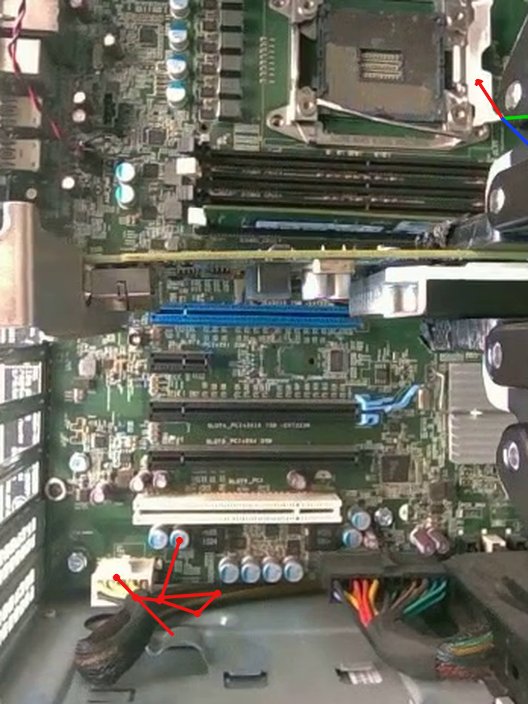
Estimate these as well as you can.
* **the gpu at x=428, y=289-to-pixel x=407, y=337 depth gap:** 0.147 metres
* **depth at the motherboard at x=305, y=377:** 0.265 metres
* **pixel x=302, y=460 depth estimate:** 0.263 metres
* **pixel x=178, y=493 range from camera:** 0.258 metres
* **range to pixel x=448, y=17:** 0.265 metres
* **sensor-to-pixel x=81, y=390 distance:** 0.257 metres
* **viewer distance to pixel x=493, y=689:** 0.193 metres
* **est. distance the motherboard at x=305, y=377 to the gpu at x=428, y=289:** 0.146 metres
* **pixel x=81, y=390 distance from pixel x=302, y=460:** 0.100 metres
